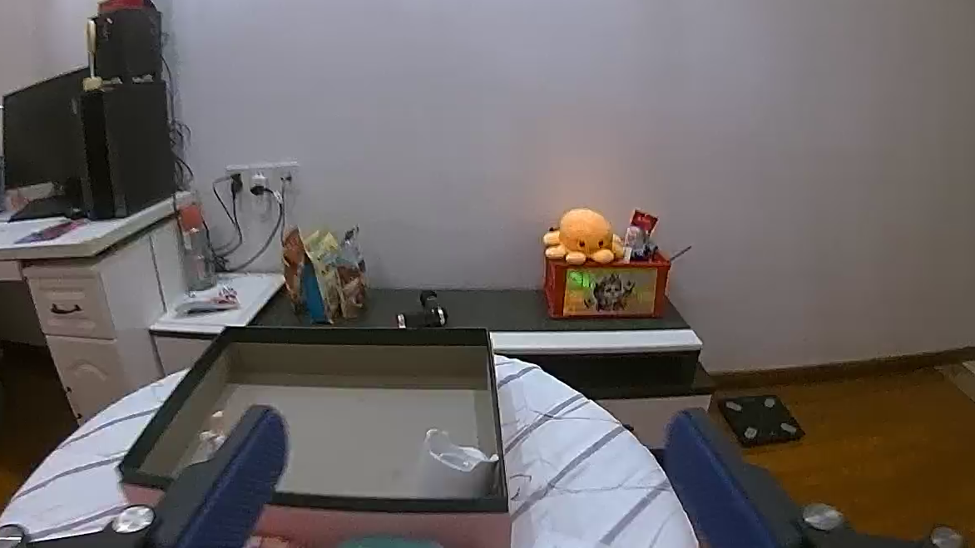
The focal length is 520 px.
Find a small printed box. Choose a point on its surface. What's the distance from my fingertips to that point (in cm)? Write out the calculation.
Where the fingertips would meet: at (477, 416), depth ≈ 12.9 cm
Small printed box: at (633, 288), depth ≈ 132.9 cm
Forward = object depth - fingertip depth = 132.9 - 12.9 = 120.0 cm
Right of the fingertips ≈ 42.6 cm
Down from the fingertips ≈ -0.2 cm
Distance = √(forward² + right² + down²) = √(120.0² + 42.6² + (-0.2)²) = 127.3 cm
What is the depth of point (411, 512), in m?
0.287
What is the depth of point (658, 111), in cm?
136.9
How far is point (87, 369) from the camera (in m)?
1.076
